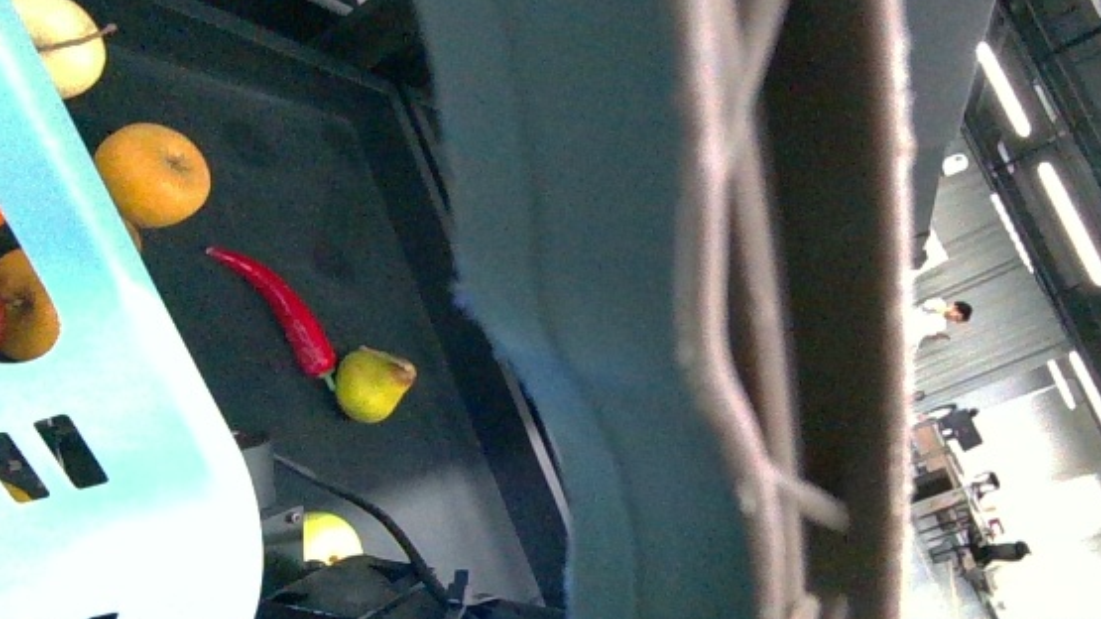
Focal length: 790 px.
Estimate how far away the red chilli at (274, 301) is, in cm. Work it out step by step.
Physical size ≈ 13.3 cm
Endpoints: (233, 250), (332, 372)
Size in the image = √((332 − 233)² + (372 − 250)²) = 157 px
Distance from the camera = focal length × physical size / size in the image = 790 × 13.3 / 157 = 66.9 cm
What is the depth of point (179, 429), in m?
0.200
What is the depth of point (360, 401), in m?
0.719
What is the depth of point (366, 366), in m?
0.721
